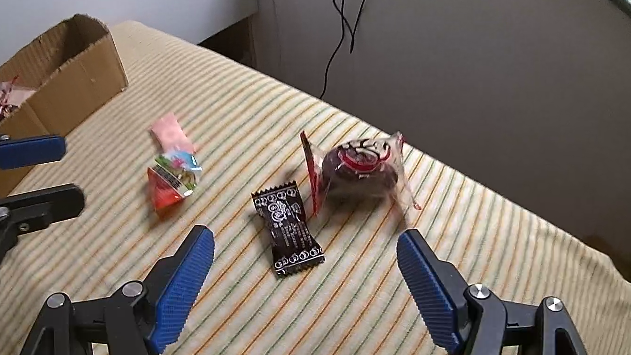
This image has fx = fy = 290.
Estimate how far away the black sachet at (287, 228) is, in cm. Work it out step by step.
Actual size ≈ 5.2 cm
Opposite edges: (274, 186), (301, 270)
Size in the image = √((301 - 274)² + (270 - 186)²) = 88 px
Depth = focal length × actual size / size in the image = 290 × 5.2 / 88 = 17.1 cm
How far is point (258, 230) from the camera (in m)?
0.167
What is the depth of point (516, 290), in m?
0.132
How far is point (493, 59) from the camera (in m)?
0.369
